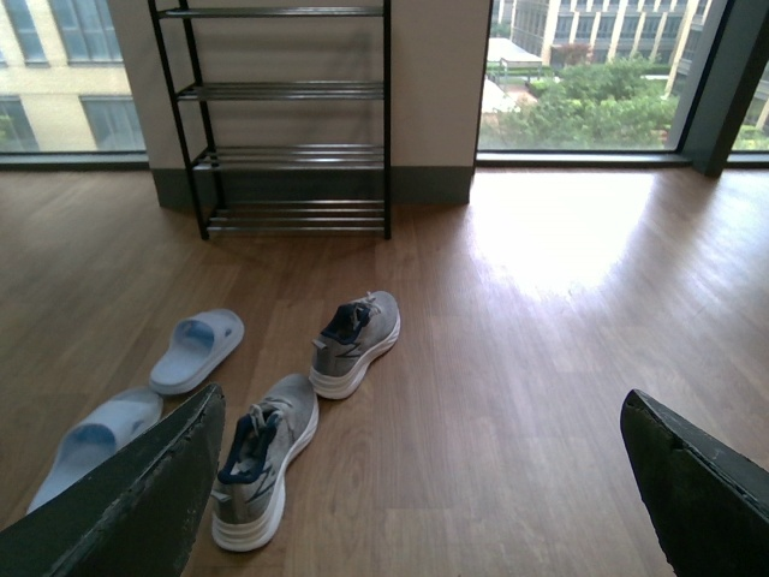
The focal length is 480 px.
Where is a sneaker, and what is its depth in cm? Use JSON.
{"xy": [364, 327], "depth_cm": 81.5}
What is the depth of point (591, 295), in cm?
105.1
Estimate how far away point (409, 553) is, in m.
0.57
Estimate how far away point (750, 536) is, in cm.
6.8
